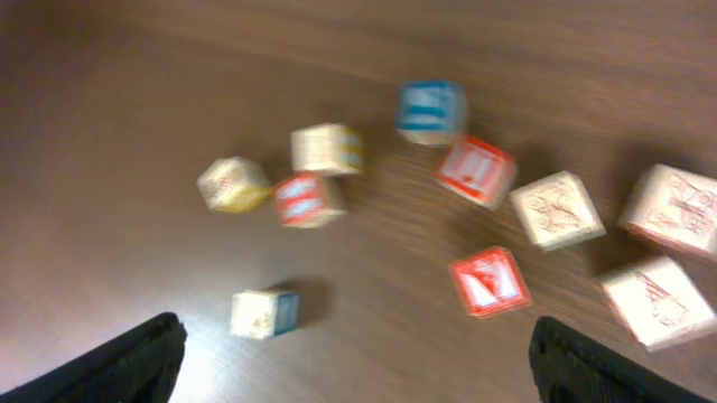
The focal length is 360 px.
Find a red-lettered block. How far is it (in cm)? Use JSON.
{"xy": [491, 287], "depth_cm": 19.3}
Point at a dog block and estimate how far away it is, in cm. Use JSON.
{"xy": [235, 188], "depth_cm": 28.3}
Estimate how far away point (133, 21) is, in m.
0.429
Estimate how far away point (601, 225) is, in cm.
20.2
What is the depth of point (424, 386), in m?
0.229
